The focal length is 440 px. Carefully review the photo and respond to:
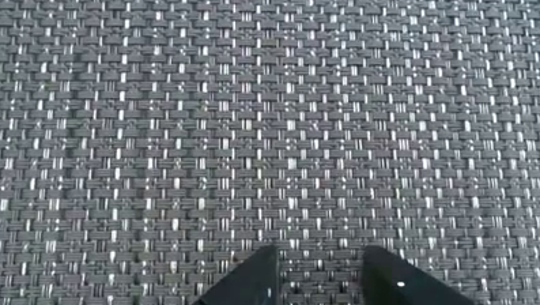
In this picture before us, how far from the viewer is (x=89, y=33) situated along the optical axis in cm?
11.9

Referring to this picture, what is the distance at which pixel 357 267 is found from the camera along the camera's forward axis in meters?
0.103

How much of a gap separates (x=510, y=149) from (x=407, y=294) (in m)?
0.059

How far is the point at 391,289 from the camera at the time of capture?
0.267 feet

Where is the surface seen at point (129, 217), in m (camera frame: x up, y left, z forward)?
(-0.016, 0.033, 0.104)

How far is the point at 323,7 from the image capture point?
124mm

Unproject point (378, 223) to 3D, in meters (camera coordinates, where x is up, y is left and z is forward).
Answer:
(-0.017, -0.026, 0.106)

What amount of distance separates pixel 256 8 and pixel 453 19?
0.178ft

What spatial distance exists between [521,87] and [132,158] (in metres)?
0.103

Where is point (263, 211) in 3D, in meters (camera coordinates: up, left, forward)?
(-0.014, 0.002, 0.106)

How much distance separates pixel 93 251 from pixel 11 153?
0.033 metres

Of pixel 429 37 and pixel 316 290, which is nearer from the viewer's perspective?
pixel 316 290

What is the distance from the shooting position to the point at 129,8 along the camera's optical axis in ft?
0.396

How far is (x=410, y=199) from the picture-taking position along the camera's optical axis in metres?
0.108

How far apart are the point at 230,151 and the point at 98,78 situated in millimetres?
39

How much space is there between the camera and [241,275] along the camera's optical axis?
8.2 cm

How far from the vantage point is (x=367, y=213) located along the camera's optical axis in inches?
4.21

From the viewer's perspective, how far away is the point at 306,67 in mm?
117

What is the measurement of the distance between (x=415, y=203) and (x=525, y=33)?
0.060 meters
